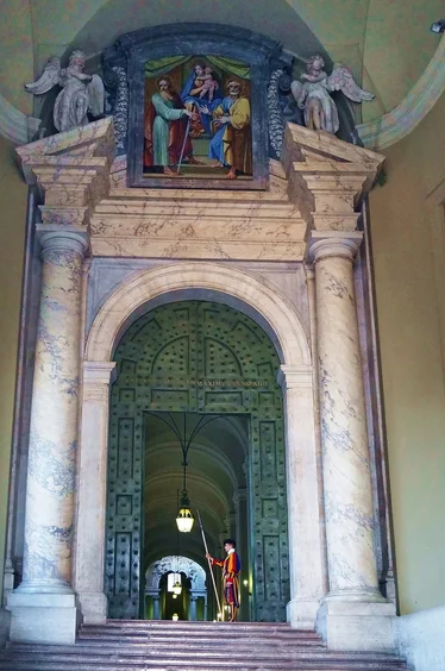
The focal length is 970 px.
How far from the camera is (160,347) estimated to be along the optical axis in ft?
38.3

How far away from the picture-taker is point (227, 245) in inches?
451

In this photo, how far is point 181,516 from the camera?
1447 cm

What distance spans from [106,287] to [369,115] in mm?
3771

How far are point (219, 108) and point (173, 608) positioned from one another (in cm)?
2594

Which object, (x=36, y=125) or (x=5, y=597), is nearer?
(x=5, y=597)

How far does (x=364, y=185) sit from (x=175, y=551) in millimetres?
20352

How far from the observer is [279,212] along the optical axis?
453 inches

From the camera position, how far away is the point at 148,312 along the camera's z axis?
38.5ft

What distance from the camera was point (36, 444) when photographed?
989 centimetres

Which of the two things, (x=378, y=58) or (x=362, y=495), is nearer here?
(x=362, y=495)

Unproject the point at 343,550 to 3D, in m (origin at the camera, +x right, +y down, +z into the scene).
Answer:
(1.21, 2.15, 9.77)

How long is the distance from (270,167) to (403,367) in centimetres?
300

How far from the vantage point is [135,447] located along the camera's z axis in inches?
440

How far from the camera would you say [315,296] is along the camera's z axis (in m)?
11.1

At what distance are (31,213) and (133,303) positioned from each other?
5.09ft

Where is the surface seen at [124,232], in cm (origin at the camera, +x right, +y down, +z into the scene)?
(-115, -121, 1142)

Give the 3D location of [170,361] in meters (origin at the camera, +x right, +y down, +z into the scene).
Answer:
(-0.62, 0.31, 11.64)

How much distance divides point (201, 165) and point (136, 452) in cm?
356

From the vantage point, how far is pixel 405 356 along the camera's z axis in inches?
421

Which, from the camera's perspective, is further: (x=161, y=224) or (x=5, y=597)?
(x=161, y=224)
